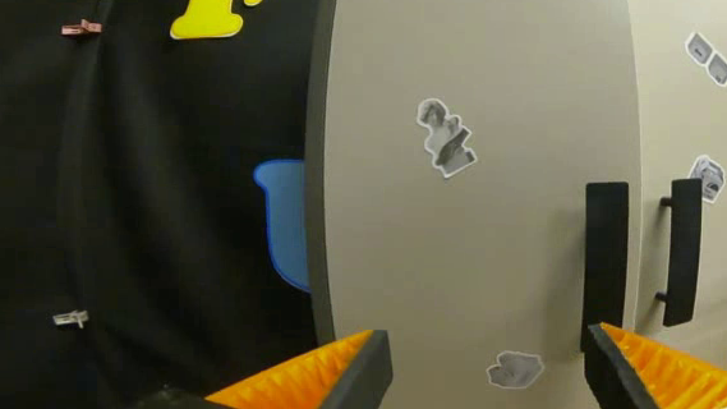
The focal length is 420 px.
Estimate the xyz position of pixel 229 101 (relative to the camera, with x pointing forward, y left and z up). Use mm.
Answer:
(775, 281, 218)

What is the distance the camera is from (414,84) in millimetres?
305

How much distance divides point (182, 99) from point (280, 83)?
22.2cm

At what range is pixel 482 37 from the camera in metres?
0.284

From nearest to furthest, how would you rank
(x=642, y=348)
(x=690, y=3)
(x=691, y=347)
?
(x=642, y=348) → (x=690, y=3) → (x=691, y=347)

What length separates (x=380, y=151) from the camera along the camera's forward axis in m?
0.319

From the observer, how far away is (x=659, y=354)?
0.326ft

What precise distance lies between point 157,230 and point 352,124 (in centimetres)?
66.5

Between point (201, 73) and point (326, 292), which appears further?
point (201, 73)

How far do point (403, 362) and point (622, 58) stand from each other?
344 millimetres

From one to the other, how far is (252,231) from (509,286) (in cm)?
60.5

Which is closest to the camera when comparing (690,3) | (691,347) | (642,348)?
(642,348)

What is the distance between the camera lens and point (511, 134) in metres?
0.286

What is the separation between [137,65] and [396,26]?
72.9 cm

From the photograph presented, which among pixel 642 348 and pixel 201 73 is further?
pixel 201 73

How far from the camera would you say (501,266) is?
301mm

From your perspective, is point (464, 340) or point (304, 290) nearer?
point (464, 340)

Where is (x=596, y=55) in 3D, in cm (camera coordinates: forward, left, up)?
(25.6, -17.5, 12.9)

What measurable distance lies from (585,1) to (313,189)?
28.8 centimetres

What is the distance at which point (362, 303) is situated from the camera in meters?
0.338

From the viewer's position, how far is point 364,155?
0.323m

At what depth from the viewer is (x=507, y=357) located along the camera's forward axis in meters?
0.310

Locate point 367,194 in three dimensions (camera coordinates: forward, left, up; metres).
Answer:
(0.325, -0.003, 0.008)
